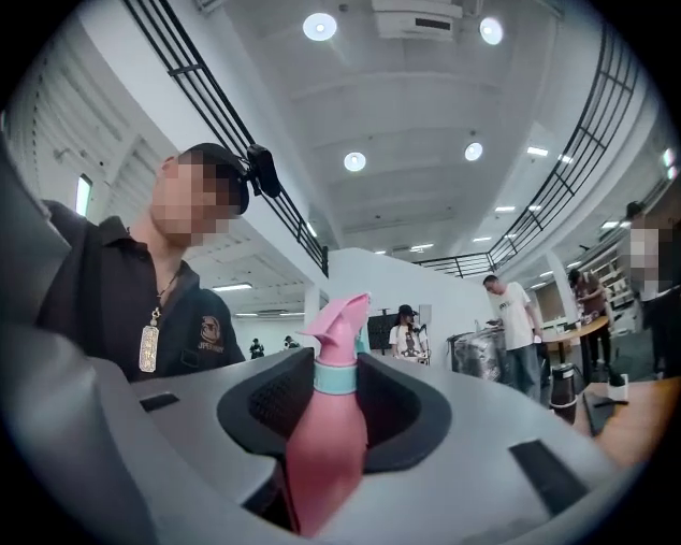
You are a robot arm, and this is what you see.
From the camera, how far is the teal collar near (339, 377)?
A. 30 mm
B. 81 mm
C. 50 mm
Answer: B.
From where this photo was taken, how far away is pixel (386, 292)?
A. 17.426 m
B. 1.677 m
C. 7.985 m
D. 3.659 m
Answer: D.
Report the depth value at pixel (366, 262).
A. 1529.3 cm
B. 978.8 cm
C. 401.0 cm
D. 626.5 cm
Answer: C.
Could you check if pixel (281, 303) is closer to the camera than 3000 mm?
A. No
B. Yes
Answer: A.
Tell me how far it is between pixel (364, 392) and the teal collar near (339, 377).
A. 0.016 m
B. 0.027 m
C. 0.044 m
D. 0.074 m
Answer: A.
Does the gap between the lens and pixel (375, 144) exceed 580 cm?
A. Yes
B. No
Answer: B.
